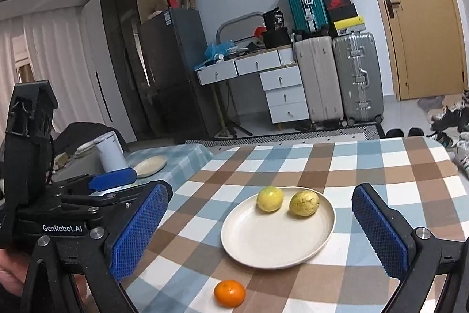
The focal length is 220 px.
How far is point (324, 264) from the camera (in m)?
0.270
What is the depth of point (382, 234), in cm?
7.3
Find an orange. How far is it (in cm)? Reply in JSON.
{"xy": [230, 293], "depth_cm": 22.6}
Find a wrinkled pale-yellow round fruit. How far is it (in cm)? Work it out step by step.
Pixel: (303, 202)
Edges: (289, 203), (319, 203)
Span in pixels = 319 - 289 = 30 px
Real span ≈ 5.2 cm
Distance from the camera = focal length × real span / span in pixels = 220 × 5.2 / 30 = 38.1 cm
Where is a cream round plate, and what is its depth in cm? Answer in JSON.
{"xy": [274, 240], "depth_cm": 34.2}
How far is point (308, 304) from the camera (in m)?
0.213
